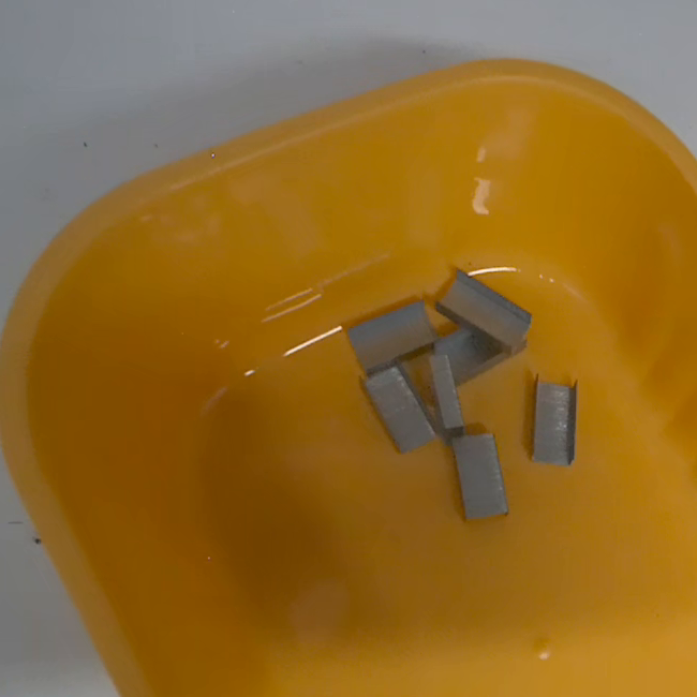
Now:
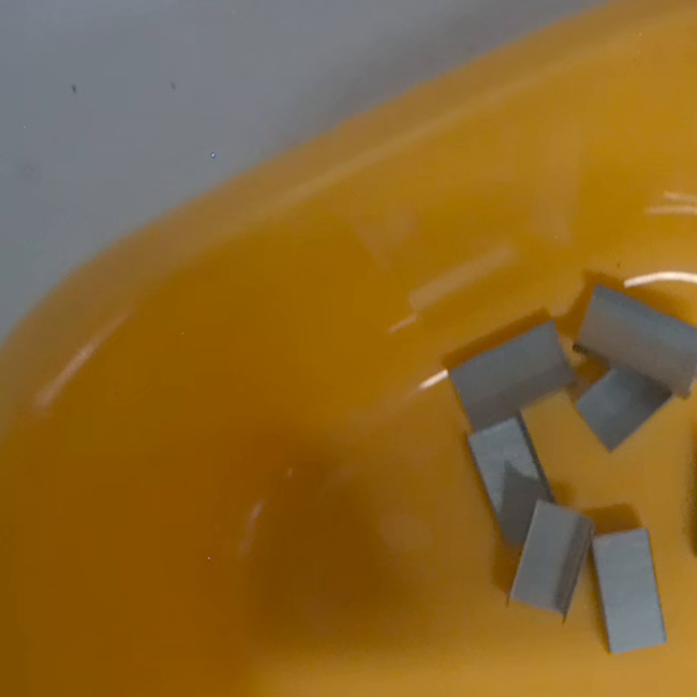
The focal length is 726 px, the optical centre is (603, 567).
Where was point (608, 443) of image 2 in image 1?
[461, 379]
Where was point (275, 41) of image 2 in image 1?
[230, 126]
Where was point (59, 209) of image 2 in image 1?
[70, 224]
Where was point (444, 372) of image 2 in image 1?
[340, 328]
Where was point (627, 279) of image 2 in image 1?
[474, 270]
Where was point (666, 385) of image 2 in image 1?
[504, 343]
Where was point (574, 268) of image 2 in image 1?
[441, 263]
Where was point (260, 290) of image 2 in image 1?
[224, 226]
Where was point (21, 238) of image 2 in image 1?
[40, 242]
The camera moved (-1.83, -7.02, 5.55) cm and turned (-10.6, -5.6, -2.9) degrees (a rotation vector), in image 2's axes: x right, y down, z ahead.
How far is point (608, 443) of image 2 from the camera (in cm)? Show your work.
Match in image 1: (461, 379)
Lens distortion: small, but non-square pixels can throw off triangulation
Depth: about 15.6 cm
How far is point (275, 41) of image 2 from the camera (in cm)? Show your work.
Match in image 1: (230, 126)
Lens distortion: small, but non-square pixels can throw off triangulation
Depth: about 15.0 cm
